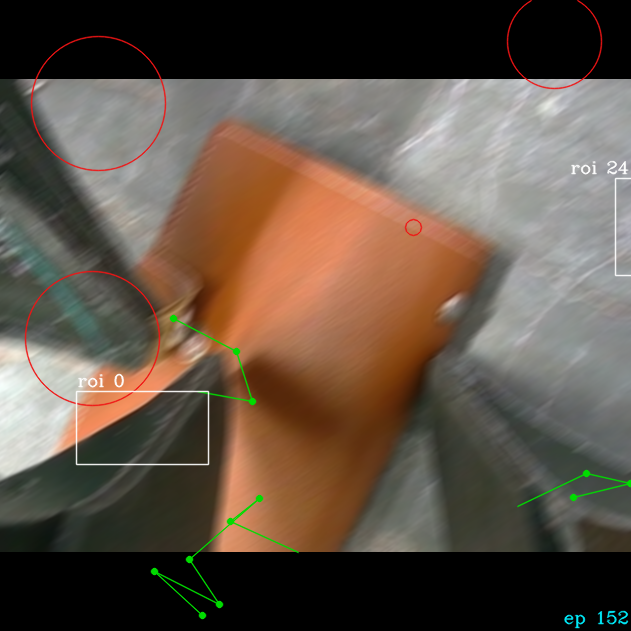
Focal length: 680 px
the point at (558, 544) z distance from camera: 6.3 cm
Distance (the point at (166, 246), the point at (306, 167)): 4.3 cm
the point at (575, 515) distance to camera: 6.2 cm
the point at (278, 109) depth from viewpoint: 18.0 cm
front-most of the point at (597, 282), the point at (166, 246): the point at (597, 282)
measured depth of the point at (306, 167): 15.8 cm
